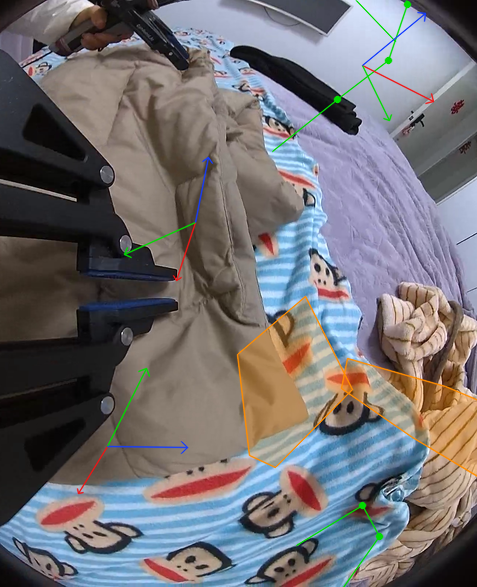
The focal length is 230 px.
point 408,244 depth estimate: 42.7 cm.
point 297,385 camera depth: 17.8 cm.
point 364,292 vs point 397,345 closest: Point 397,345.
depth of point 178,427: 10.0 cm.
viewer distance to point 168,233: 13.9 cm.
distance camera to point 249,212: 18.4 cm.
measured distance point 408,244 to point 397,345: 37.3 cm.
